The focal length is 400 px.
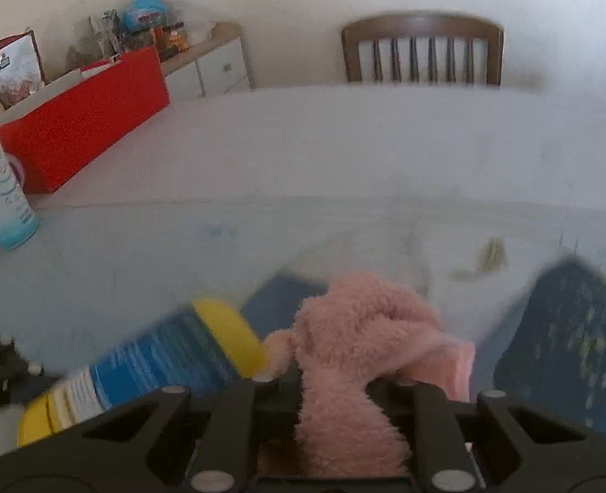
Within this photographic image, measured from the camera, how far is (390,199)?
0.299 m

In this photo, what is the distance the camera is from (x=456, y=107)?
42.4 centimetres

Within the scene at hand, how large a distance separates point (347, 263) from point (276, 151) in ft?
0.622

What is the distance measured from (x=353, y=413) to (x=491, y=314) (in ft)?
0.448

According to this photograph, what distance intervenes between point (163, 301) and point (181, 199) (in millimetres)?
132

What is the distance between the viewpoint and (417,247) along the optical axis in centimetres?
24.9

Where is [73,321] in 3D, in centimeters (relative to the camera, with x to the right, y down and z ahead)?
(-16.2, 5.0, 25.0)

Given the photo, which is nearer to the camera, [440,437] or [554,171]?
[440,437]

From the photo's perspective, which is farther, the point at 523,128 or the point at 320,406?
the point at 523,128

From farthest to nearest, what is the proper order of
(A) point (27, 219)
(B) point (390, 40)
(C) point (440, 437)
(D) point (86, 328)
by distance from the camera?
(B) point (390, 40), (A) point (27, 219), (D) point (86, 328), (C) point (440, 437)

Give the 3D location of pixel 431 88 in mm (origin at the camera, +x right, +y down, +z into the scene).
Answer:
(163, -208, 484)

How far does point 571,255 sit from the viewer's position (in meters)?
0.219

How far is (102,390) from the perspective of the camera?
0.127m

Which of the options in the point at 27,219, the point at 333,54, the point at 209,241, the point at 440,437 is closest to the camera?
the point at 440,437

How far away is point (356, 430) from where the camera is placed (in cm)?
8.9

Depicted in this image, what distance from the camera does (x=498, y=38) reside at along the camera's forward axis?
88.6 centimetres

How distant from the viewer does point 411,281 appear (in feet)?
0.747

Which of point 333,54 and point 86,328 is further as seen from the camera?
point 333,54

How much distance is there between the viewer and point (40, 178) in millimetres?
429

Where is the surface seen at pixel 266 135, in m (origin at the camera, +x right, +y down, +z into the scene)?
(-0.041, -0.120, 0.433)

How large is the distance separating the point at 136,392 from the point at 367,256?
0.164 meters

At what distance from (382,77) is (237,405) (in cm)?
114.0

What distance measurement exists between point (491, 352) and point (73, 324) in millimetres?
260
